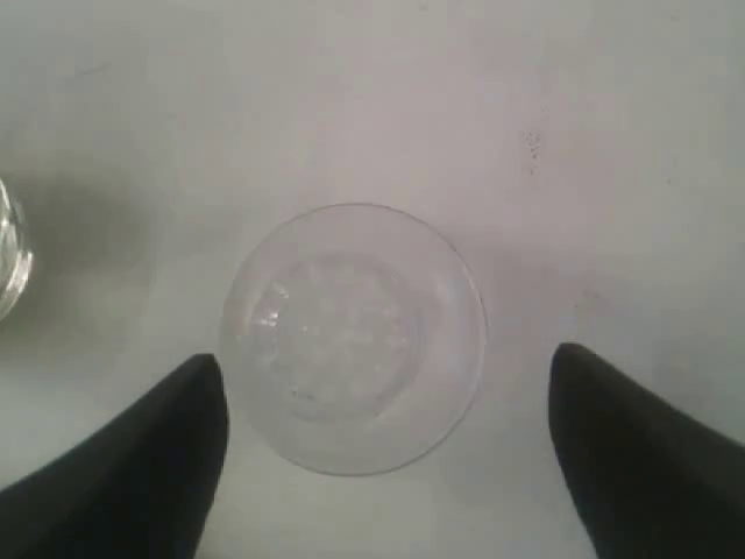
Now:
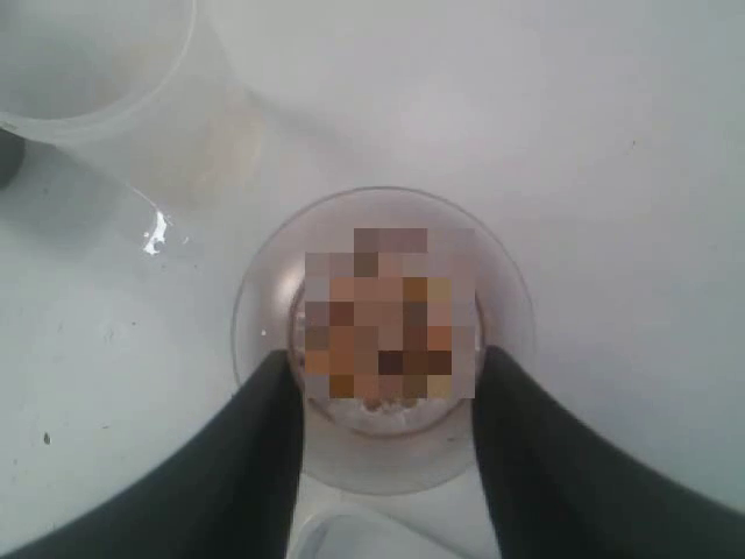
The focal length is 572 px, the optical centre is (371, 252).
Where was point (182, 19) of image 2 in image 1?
out of view
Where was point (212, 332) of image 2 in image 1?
out of view
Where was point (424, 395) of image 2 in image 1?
moved
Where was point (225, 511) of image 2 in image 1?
on the gripper
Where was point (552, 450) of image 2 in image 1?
on the gripper
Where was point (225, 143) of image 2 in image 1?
out of view
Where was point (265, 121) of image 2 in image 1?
out of view
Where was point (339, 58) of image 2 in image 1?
out of view
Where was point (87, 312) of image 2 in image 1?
out of view
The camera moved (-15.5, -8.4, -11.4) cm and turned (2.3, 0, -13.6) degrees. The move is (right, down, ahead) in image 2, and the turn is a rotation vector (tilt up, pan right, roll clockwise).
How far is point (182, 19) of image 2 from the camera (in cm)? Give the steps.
In image 1: out of view, so can't triangulate
Estimated depth: about 23.7 cm
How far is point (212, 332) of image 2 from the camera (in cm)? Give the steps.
In image 1: out of view, so can't triangulate
Estimated depth: about 33.6 cm
